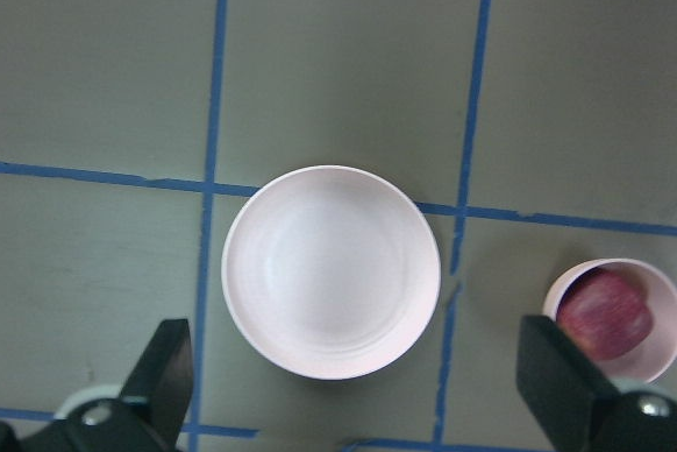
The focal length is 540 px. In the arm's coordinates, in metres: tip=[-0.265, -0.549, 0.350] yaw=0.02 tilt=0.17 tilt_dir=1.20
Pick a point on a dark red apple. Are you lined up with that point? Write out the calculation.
Dark red apple: at (603, 315)
Going straight down, the gripper lands at: (310, 224)
Error right in the image: about 0.251 m
Error up in the image: about -0.080 m
Image right, in the arm's axes = (cos(yaw), sin(yaw)) = (cos(0.02), sin(0.02)) = (1.000, 0.020)
Image up, in the arm's axes = (-sin(yaw), cos(yaw)) = (-0.020, 1.000)
Move = error right * image right + error up * image up = 0.251 * (1.000, 0.020) + (-0.080) * (-0.020, 1.000) = (0.253, -0.075) m
Target = tip + move = (-0.265, -0.549) + (0.253, -0.075) = (-0.012, -0.624) m
Length of the move = sqrt(0.253^2 + (-0.075)^2) = 0.264 m
Lined up (within 0.02 m)? 0.264 >= 0.02, so no
